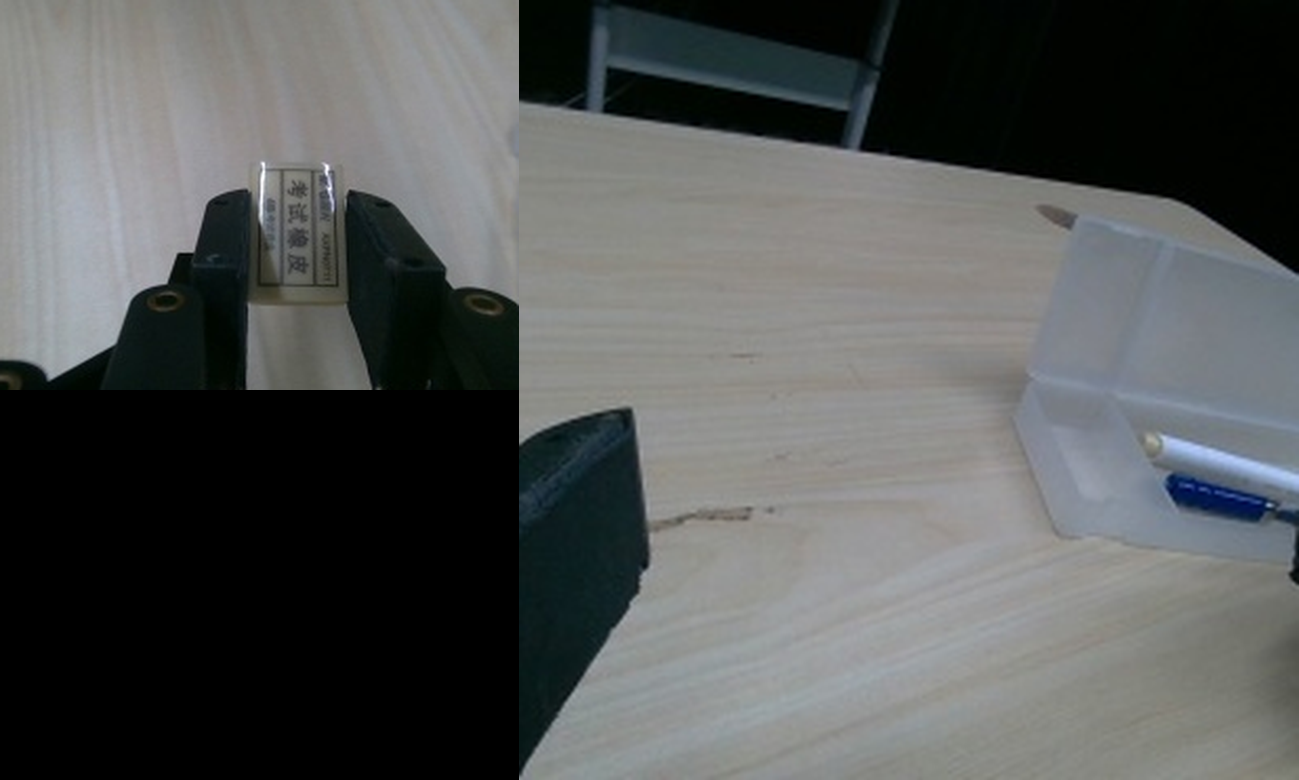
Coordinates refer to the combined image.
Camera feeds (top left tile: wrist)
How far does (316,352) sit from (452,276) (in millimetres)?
52

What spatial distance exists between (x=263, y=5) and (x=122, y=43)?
6.1 cm

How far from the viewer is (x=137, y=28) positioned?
0.187m

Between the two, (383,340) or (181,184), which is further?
(181,184)

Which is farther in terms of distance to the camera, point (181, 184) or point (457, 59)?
point (457, 59)

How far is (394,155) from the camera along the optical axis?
6.62 inches

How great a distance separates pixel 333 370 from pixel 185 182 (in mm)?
79

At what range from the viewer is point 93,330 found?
14.3 centimetres

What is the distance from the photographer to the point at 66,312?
14.5 cm

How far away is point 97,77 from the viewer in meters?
0.177

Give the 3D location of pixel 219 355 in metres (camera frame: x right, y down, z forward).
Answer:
(-0.006, 0.026, 0.073)

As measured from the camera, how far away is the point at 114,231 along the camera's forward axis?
155 millimetres

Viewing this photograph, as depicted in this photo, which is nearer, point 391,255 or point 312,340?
point 391,255

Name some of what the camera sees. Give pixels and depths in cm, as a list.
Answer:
- eraser (295, 234): 8.8 cm

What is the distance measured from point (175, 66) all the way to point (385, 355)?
142mm

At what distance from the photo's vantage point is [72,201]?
0.158 metres

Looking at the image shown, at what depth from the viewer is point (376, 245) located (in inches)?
2.98

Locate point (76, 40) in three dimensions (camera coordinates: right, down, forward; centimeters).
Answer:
(-7.4, -6.2, 18.3)
